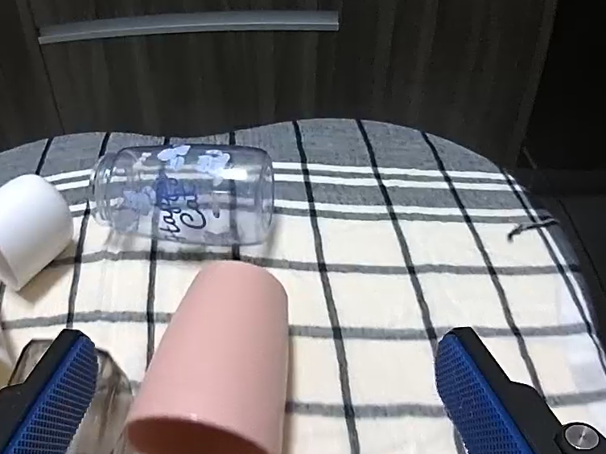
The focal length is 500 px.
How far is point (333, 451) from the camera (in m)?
0.24
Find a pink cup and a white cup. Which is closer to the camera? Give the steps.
Pink cup: at (207, 416), depth ≈ 19.0 cm
White cup: at (18, 227), depth ≈ 30.5 cm
Comparison: 19.0 < 30.5
Answer: pink cup
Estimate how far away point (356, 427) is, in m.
0.25
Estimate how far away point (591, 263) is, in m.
0.68
